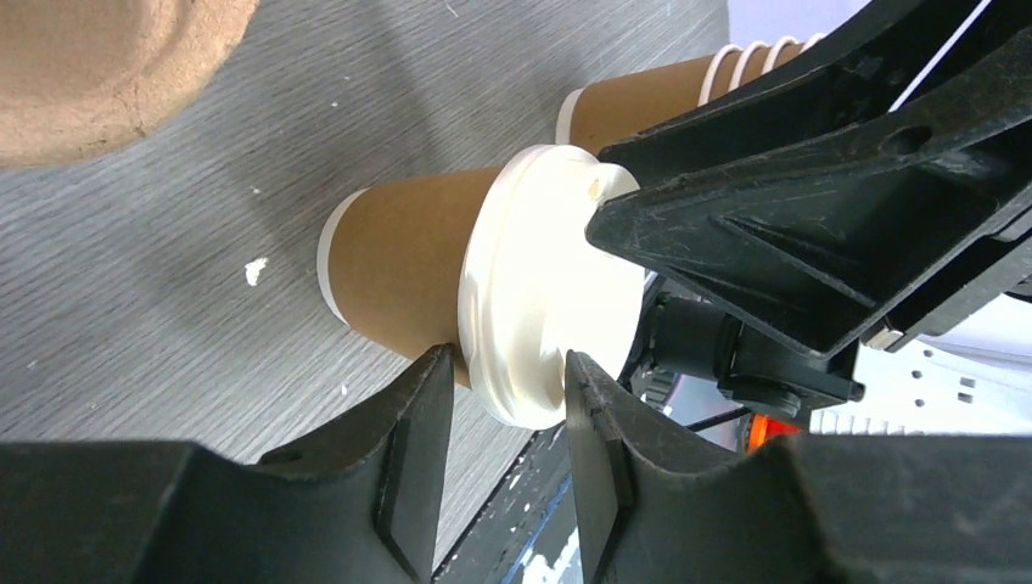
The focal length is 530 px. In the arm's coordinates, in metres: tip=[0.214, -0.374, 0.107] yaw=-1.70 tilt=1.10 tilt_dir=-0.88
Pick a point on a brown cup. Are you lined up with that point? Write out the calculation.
Brown cup: pixel (396, 240)
Going straight down, the gripper lands at: (507, 358)
Gap right in the picture ≈ -0.004 m
Gap up in the picture ≈ 0.033 m
Picture right, in the arm's axes = (cos(yaw), sin(yaw)) = (cos(-1.70), sin(-1.70)) = (-0.129, -0.992)
Picture up, in the arm's axes = (-sin(yaw), cos(yaw)) = (0.992, -0.129)
Move = gap right * picture right + gap up * picture up = -0.004 * (-0.129, -0.992) + 0.033 * (0.992, -0.129) = (0.033, 0.000) m
Goal = tip + move = (0.214, -0.374) + (0.033, 0.000) = (0.247, -0.374) m
Distance to move = sqrt(0.033^2 + 0.000^2) = 0.033 m
Lined up (within 0.02 m)? 0.033 >= 0.02, so no
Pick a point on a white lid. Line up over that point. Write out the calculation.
White lid: pixel (549, 292)
Going straight down, the gripper lands at: (507, 358)
Gap right in the picture ≈ 0.003 m
Gap up in the picture ≈ 0.019 m
Picture right, in the arm's axes = (cos(yaw), sin(yaw)) = (cos(-1.70), sin(-1.70)) = (-0.129, -0.992)
Picture up, in the arm's axes = (-sin(yaw), cos(yaw)) = (0.992, -0.129)
Move = gap right * picture right + gap up * picture up = 0.003 * (-0.129, -0.992) + 0.019 * (0.992, -0.129) = (0.018, -0.005) m
Goal = tip + move = (0.214, -0.374) + (0.018, -0.005) = (0.232, -0.379) m
Distance to move = sqrt(0.018^2 + (-0.005)^2) = 0.019 m
Lined up to begin with (within 0.02 m)? 0.019 < 0.02, so yes
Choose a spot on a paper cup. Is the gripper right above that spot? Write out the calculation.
Paper cup: pixel (624, 104)
Going straight down, the gripper lands at: (507, 358)
Gap right in the picture ≈ 0.152 m
Gap up in the picture ≈ 0.096 m
Picture right, in the arm's axes = (cos(yaw), sin(yaw)) = (cos(-1.70), sin(-1.70)) = (-0.129, -0.992)
Picture up, in the arm's axes = (-sin(yaw), cos(yaw)) = (0.992, -0.129)
Move = gap right * picture right + gap up * picture up = 0.152 * (-0.129, -0.992) + 0.096 * (0.992, -0.129) = (0.076, -0.163) m
Goal = tip + move = (0.214, -0.374) + (0.076, -0.163) = (0.290, -0.537) m
Distance to move = sqrt(0.076^2 + (-0.163)^2) = 0.180 m
Lined up (within 0.02 m)? 0.180 >= 0.02, so no
